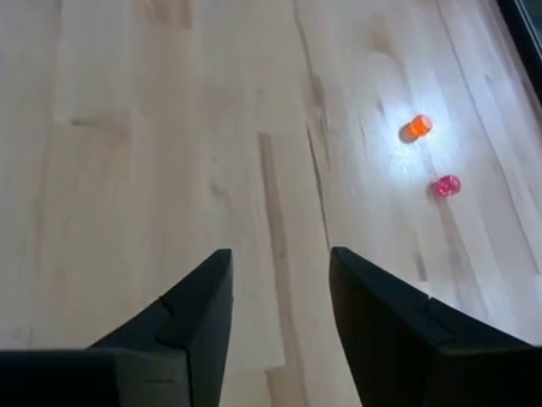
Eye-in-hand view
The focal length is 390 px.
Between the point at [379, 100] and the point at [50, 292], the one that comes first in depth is the point at [50, 292].
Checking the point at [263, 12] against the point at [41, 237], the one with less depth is the point at [41, 237].
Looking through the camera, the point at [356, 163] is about 0.314 m away.
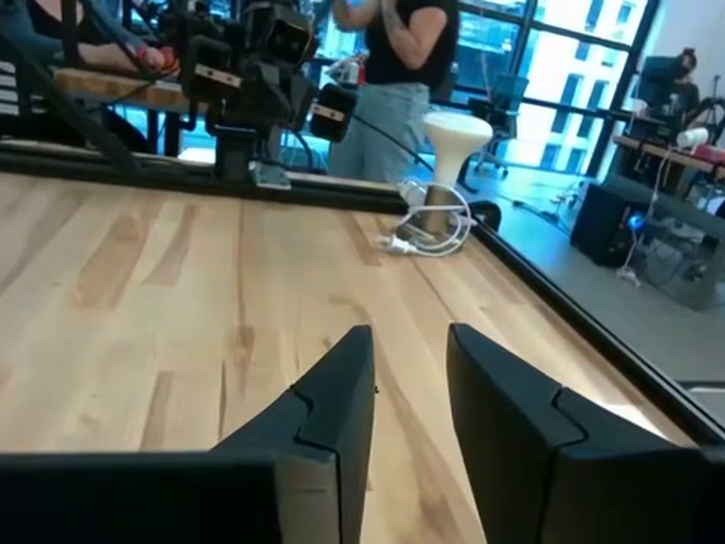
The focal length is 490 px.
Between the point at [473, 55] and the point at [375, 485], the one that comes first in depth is the point at [375, 485].
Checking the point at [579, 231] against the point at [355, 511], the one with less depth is the point at [355, 511].
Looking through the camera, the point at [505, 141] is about 4.811 m away.
